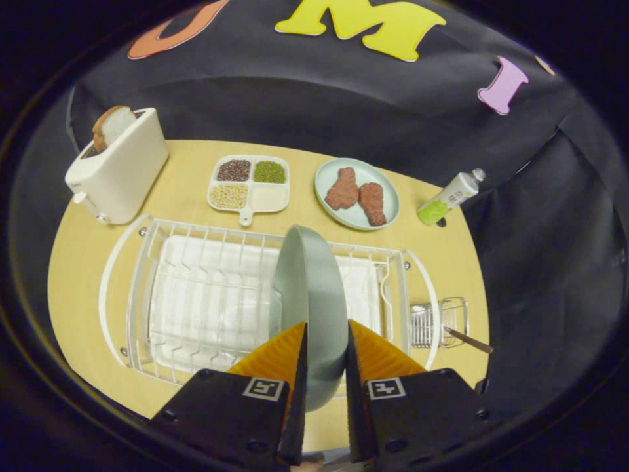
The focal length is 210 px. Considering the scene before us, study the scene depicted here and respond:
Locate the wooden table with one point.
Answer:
(79,255)

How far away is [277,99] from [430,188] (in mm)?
543

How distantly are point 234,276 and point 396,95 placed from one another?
1.931 ft

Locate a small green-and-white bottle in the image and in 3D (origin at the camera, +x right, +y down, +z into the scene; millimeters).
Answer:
(450, 197), at (294, -99, 385)

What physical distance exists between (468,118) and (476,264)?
1.724 ft

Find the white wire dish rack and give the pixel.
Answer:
(209, 295)

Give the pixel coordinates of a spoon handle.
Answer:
(470, 341)

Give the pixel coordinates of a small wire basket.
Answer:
(447, 319)

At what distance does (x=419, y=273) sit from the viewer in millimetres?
406

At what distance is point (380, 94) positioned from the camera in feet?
1.274

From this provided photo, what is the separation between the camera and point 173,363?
203mm

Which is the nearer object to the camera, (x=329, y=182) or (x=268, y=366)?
(x=268, y=366)

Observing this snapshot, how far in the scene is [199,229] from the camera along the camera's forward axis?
30.5 cm

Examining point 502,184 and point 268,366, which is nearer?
point 268,366

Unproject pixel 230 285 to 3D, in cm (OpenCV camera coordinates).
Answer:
(-13.2, 8.7, 30.1)

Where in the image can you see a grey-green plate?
[310, 288]

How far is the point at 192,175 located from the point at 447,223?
0.698 metres

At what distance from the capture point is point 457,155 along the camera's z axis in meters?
0.564

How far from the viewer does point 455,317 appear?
1.226 ft

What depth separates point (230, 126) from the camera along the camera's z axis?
46.7 cm

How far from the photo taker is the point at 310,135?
1.738 ft

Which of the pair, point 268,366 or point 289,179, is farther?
point 289,179

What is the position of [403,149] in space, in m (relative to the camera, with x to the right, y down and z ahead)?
(0.276, -0.317, 0.570)
